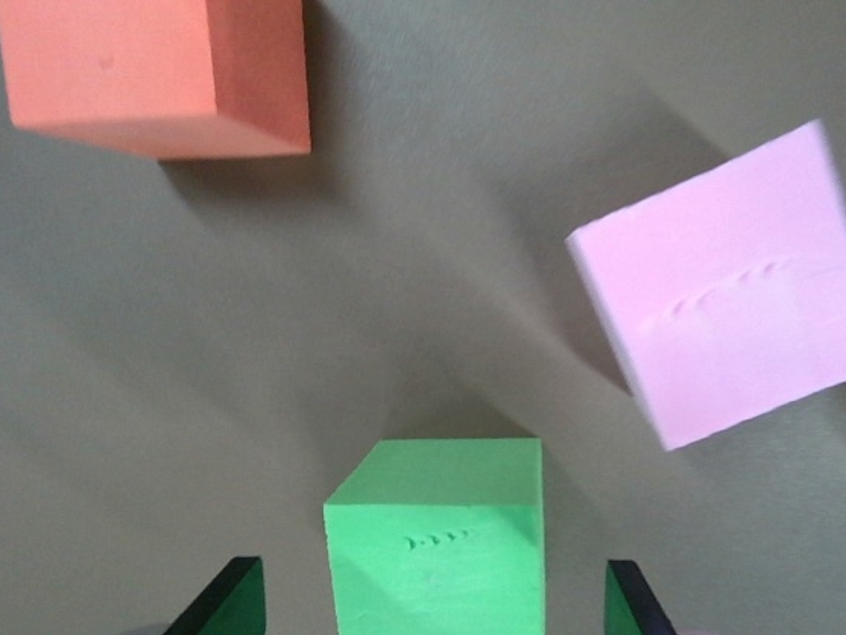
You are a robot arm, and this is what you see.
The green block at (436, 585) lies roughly six millimetres from the fingertips.
